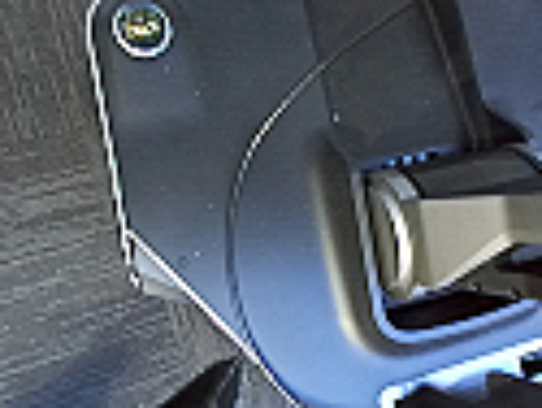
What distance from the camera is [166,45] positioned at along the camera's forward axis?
40.3 cm

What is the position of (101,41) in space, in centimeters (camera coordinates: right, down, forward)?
(-16.6, -16.1, 39.5)

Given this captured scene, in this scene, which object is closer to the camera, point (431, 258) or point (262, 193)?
point (431, 258)

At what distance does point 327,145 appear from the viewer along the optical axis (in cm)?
42.0

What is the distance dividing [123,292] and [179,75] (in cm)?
41.2

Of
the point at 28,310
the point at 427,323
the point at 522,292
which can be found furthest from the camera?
the point at 28,310

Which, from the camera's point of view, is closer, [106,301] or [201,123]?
[201,123]

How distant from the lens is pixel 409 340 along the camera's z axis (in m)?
0.389

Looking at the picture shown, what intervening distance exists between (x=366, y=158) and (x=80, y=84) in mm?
483

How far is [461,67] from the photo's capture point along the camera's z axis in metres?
0.482

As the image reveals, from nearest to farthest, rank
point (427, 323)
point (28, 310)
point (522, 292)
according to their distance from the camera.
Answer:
point (522, 292) < point (427, 323) < point (28, 310)

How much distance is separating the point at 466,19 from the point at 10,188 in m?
0.697

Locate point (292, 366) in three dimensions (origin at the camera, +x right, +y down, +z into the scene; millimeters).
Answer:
(22, 167, 392)

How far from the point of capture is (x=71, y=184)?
2.115 feet

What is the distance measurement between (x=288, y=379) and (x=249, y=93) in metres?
0.301

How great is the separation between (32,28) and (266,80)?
446mm

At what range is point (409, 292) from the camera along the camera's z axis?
35.9 centimetres

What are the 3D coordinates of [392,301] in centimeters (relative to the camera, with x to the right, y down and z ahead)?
(13.2, 10.6, 41.4)

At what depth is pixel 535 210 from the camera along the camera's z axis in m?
0.225

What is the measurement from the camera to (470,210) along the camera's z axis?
27.0cm

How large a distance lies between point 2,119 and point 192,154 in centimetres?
41.2

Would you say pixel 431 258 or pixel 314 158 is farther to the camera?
pixel 314 158

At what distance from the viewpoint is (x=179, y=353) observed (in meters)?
0.687
